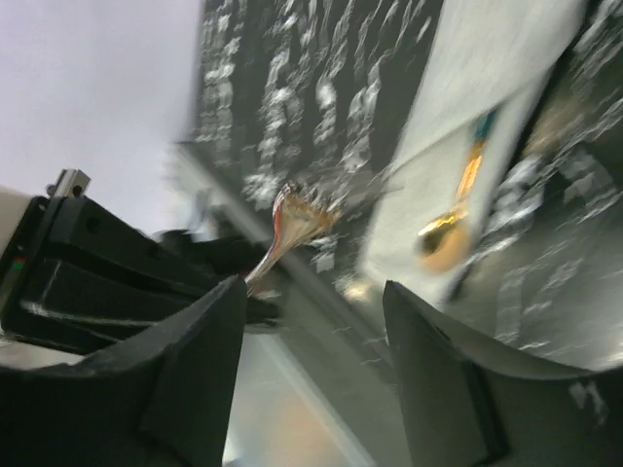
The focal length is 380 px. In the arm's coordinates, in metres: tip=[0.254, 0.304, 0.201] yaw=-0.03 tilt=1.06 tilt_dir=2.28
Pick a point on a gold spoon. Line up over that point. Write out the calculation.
Gold spoon: pixel (444, 238)
Where the gripper would land: (519, 234)
Error right in the picture ≈ -0.043 m
Error up in the picture ≈ -0.005 m
Picture right, in the arm's axes = (cos(yaw), sin(yaw)) = (cos(-0.03), sin(-0.03)) = (1.000, -0.030)
Picture up, in the arm's axes = (-sin(yaw), cos(yaw)) = (0.030, 1.000)
Move = error right * picture right + error up * picture up = -0.043 * (1.000, -0.030) + (-0.005) * (0.030, 1.000) = (-0.043, -0.004) m
New position = tip + move = (0.254, 0.304) + (-0.043, -0.004) = (0.211, 0.300) m
Distance to move = sqrt((-0.043)^2 + (-0.004)^2) = 0.043 m
Already lined up (within 0.02 m)? 0.043 >= 0.02, so no
